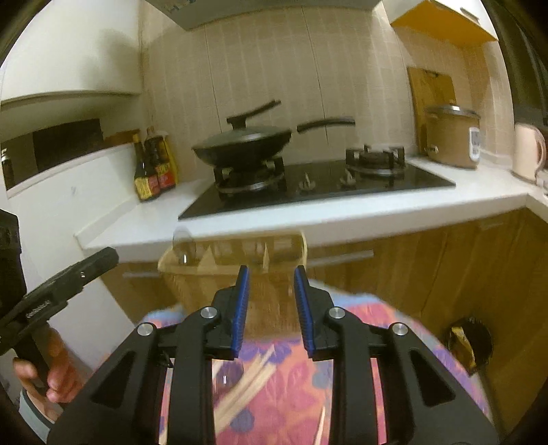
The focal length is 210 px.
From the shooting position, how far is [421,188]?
1.364 ft

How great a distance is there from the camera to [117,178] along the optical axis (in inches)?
24.39

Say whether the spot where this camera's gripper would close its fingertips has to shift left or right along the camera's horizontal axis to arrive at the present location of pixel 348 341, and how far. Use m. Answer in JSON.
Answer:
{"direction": "right", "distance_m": 0.026}

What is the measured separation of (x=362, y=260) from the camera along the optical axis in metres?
0.412

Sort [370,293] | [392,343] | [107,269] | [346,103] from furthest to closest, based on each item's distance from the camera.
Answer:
[346,103] → [370,293] → [107,269] → [392,343]

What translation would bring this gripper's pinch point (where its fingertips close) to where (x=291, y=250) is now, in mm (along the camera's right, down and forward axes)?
(24, 0, 148)

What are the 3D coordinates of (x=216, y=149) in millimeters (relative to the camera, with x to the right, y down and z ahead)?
(-145, -189, 504)

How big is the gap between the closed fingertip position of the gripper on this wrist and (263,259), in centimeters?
14.7

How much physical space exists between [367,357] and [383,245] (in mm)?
393

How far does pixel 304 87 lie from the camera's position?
749mm

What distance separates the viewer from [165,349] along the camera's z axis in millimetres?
61

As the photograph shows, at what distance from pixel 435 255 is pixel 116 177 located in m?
1.047

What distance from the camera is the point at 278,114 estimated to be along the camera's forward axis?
80.9cm

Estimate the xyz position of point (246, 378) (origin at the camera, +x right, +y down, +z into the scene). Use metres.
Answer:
(-0.036, 0.208, 0.223)

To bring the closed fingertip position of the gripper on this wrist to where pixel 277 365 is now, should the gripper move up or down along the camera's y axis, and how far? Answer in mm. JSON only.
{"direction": "down", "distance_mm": 158}

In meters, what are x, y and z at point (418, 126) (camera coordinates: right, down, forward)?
(0.690, -0.459, 0.747)

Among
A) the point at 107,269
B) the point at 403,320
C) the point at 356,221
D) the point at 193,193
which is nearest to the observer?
the point at 107,269

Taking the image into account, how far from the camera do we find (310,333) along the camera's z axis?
0.238 feet

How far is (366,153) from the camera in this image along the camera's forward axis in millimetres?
624

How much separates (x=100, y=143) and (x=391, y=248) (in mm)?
1067

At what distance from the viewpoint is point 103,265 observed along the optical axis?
0.133 metres

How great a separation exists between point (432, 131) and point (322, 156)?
0.509m

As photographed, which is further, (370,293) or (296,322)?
(370,293)

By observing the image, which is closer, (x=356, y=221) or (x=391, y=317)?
(x=391, y=317)

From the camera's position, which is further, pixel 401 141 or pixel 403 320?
pixel 401 141

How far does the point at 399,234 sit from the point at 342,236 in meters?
0.139

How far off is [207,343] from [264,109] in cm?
61.0
